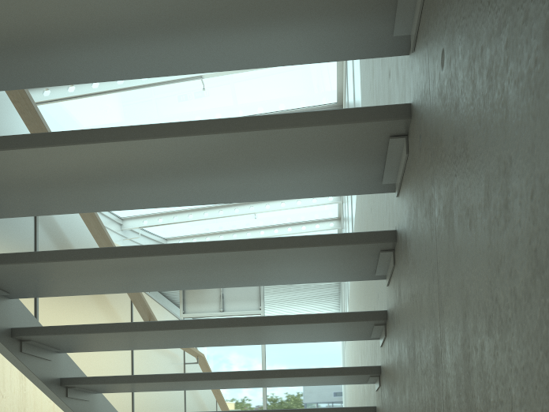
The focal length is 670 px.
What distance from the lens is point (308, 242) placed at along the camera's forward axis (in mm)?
2182

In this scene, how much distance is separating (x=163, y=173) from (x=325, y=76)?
24.5 ft

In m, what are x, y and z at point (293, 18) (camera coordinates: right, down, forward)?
(0.04, -0.39, 1.66)

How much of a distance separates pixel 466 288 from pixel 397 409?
1.28m

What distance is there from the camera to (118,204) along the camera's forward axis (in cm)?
222

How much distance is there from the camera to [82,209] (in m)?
2.26

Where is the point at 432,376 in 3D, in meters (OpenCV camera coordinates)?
(0.33, 0.35, 1.37)

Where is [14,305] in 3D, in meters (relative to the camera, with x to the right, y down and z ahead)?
(-1.07, 0.40, 2.75)

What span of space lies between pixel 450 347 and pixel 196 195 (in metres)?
1.18

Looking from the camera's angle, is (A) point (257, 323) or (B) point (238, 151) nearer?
(B) point (238, 151)

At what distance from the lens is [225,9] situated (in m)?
1.62

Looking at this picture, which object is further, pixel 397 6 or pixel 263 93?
pixel 263 93

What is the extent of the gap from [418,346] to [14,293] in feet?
5.62

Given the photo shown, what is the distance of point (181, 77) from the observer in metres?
8.46

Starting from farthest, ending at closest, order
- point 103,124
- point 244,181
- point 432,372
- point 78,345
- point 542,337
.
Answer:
point 103,124, point 78,345, point 244,181, point 432,372, point 542,337

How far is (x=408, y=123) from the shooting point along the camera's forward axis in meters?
1.78

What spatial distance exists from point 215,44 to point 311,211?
1261 cm

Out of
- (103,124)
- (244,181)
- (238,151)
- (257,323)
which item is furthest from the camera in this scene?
(103,124)

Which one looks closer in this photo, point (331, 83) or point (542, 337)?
point (542, 337)

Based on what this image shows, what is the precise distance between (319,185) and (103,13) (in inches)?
31.6

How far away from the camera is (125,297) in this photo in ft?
14.1

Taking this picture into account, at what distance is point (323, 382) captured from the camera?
3251 mm

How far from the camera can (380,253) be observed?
2.25 m
